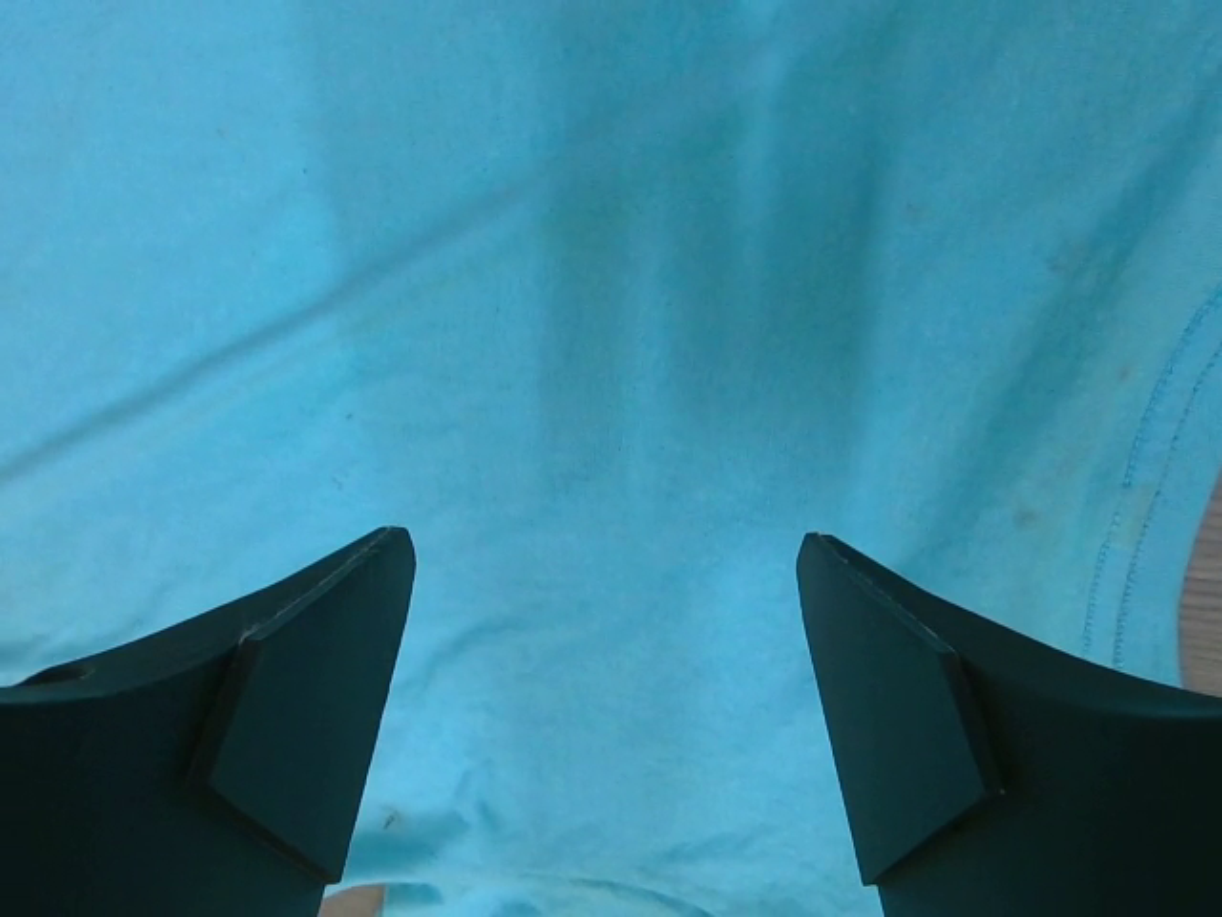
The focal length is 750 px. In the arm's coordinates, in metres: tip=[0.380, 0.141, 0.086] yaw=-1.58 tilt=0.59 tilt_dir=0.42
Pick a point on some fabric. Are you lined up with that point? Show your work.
Fabric: at (617, 297)
Going straight down, the gripper lands at: (668, 444)
Error right in the picture: about -0.014 m
Error up in the picture: about 0.041 m
Picture right, in the arm's axes = (cos(yaw), sin(yaw)) = (cos(-1.58), sin(-1.58)) = (-0.009, -1.000)
Picture up, in the arm's axes = (-sin(yaw), cos(yaw)) = (1.000, -0.009)
Move = error right * picture right + error up * picture up = -0.014 * (-0.009, -1.000) + 0.041 * (1.000, -0.009) = (0.041, 0.014) m
Target = tip + move = (0.380, 0.141) + (0.041, 0.014) = (0.421, 0.155) m
Distance to move = sqrt(0.041^2 + 0.014^2) = 0.043 m
Lined up (within 0.02 m)? 0.043 >= 0.02, so no
